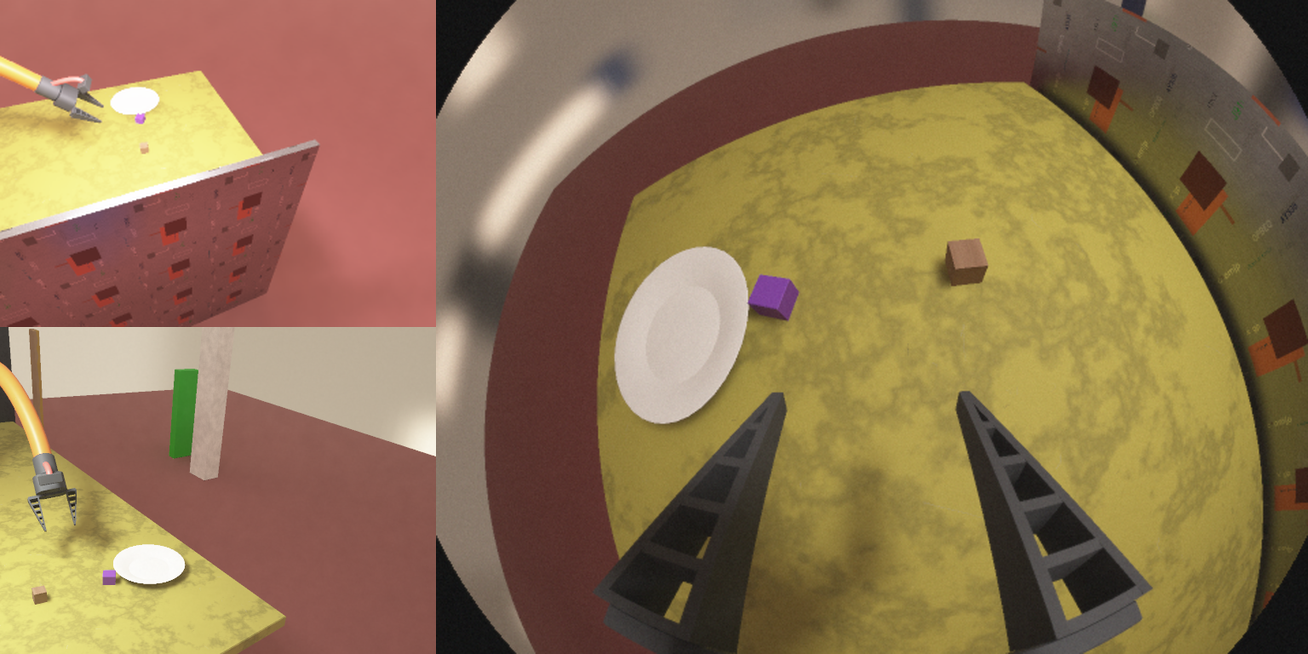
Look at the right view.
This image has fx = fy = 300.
In the gripper's forward direction, the gap from the tips to the plate measures 14.2 cm.
The block located at (965, 262) lies ahead of the gripper tips, along the gripper axis, by 13.3 cm.
To center on the plate, the arm must translate left.
Relative to where the gripper currently aims, the block located at (965, 262) lies 7.2 cm right and 2.0 cm up.
